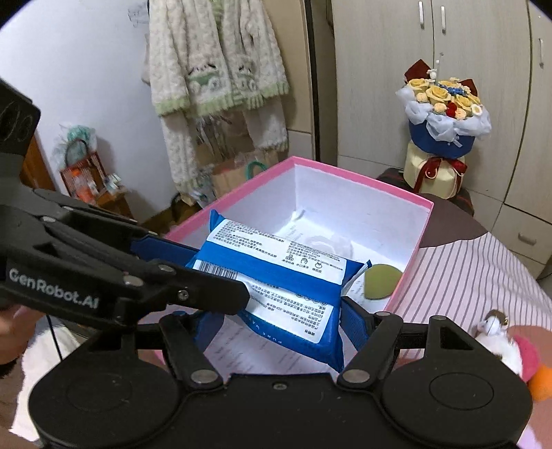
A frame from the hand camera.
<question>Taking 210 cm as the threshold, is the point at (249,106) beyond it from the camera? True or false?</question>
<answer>False</answer>
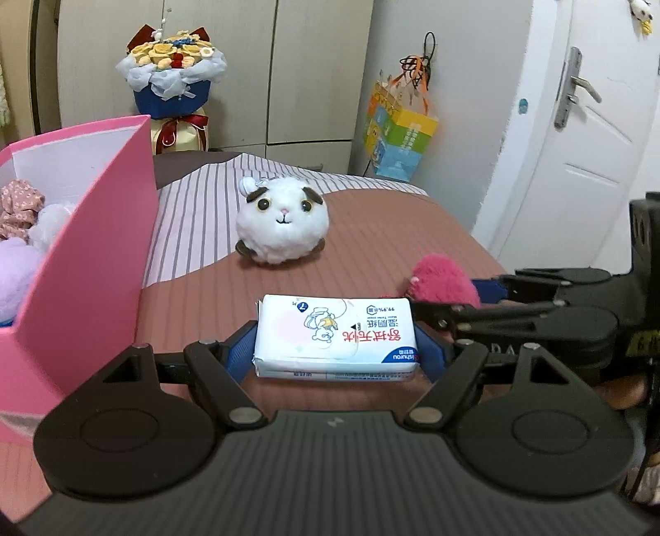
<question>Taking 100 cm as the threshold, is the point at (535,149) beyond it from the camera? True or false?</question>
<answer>False</answer>
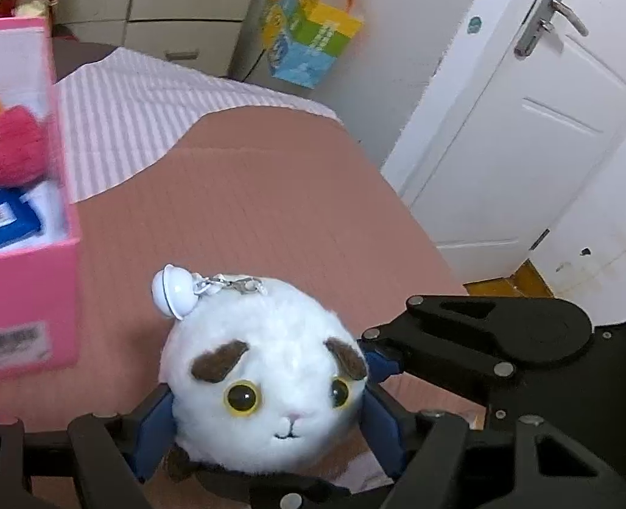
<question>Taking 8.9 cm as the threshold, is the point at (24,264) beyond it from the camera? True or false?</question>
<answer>True</answer>
